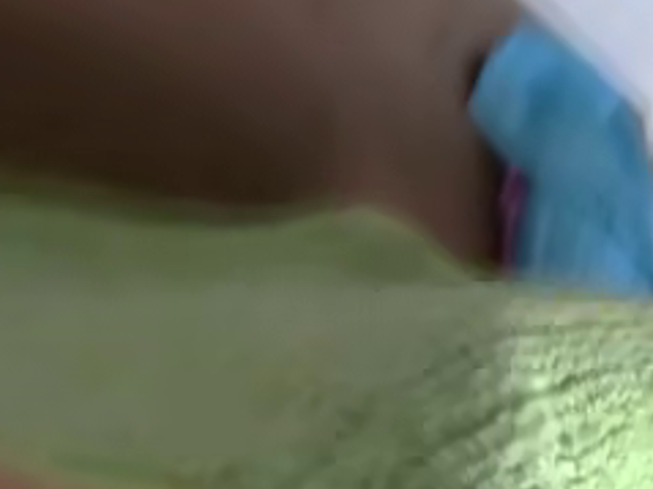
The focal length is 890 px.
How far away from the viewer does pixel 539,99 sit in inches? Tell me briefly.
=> Around 25.4 in.
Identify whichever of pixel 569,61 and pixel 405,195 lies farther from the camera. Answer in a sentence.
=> That's pixel 569,61.
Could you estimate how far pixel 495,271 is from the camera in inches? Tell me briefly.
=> 23.8 in from the camera.
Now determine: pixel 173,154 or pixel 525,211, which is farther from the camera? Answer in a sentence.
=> Pixel 525,211, it's more distant.
